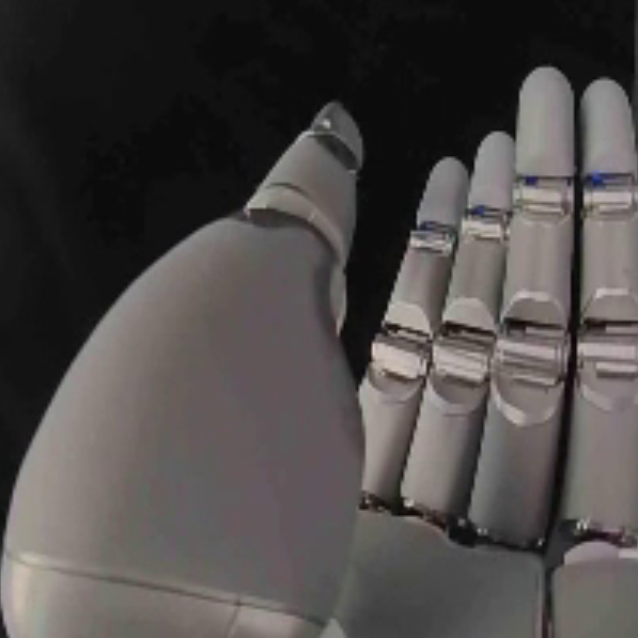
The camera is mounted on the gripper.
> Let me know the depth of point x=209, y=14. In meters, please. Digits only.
0.671
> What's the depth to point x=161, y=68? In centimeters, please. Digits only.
67.3
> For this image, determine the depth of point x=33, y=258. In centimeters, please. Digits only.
67.2
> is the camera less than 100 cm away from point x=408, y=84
yes
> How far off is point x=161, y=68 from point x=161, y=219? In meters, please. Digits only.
0.228
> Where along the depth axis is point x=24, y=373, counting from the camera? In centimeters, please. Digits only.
64.9
